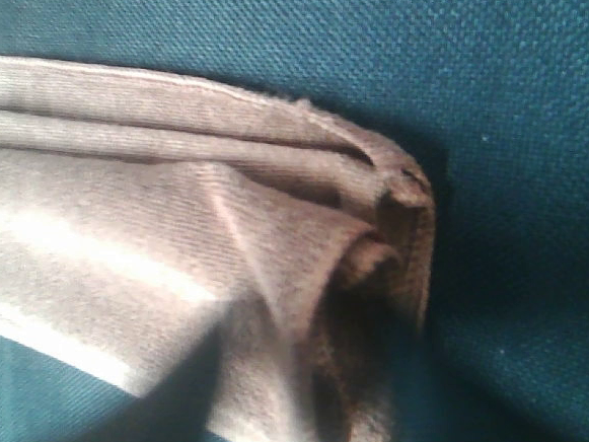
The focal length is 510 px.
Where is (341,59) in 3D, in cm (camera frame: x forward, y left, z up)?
(13.0, -1.2, 4.2)

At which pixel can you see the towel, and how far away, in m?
[130,222], 0.129 m

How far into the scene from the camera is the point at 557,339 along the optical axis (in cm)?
12.0

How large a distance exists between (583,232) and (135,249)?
105mm

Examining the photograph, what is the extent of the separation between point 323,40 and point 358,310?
0.232 feet

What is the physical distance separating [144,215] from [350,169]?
53mm

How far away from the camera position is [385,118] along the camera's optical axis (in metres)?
0.13

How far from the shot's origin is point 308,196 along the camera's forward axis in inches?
4.81

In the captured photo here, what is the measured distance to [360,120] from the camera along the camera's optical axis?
5.16 inches

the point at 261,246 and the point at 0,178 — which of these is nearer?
the point at 261,246

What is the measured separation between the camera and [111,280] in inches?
5.47

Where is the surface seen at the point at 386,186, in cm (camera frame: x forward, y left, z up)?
(11.1, -2.0, 0.8)

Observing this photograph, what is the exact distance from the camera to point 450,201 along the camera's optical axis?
124 mm

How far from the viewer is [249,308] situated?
0.355ft

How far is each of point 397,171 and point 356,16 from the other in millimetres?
44

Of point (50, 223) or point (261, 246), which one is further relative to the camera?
point (50, 223)

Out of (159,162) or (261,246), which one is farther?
(159,162)

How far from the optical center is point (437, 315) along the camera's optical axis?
0.430ft
